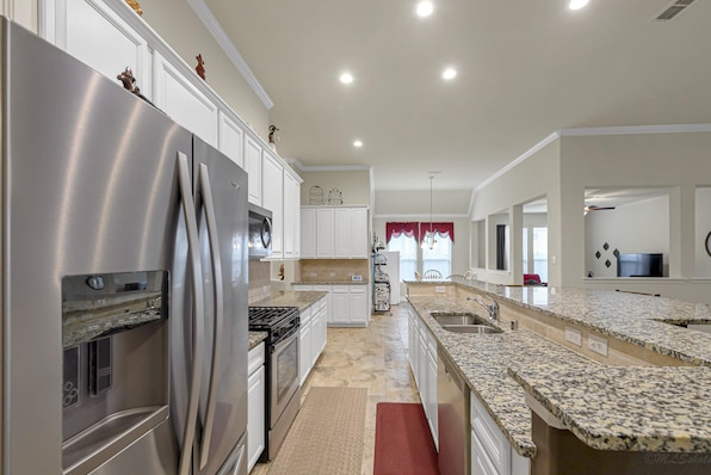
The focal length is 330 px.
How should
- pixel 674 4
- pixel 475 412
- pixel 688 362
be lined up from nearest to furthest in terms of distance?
pixel 688 362 → pixel 475 412 → pixel 674 4

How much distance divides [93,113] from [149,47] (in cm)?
110

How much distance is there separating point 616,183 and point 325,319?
4597 millimetres

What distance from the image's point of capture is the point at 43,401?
605 mm

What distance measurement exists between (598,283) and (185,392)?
5.43 metres

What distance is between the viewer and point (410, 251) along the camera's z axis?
10107 mm

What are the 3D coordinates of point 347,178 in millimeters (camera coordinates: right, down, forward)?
(-153, -1209, 6827)

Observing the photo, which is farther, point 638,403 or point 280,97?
point 280,97

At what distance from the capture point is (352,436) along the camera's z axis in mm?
2568

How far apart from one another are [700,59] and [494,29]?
2.12m

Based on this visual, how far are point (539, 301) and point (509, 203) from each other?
16.8ft

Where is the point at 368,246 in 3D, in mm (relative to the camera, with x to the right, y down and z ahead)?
(255, 180, 6599)

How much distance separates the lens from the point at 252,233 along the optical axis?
102 inches

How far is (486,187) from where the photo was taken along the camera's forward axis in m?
8.32

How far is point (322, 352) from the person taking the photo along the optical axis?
4708 mm

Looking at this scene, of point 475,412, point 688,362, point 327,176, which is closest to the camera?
point 688,362

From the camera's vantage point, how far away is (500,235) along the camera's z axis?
9.34 metres

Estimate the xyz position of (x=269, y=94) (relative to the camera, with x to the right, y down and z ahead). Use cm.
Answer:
(-97, -160, 378)

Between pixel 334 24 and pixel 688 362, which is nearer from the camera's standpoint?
pixel 688 362

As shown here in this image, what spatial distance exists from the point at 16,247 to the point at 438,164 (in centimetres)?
669

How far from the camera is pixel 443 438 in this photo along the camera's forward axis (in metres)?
1.85

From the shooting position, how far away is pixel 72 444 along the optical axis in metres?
0.73

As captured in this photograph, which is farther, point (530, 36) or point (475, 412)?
point (530, 36)
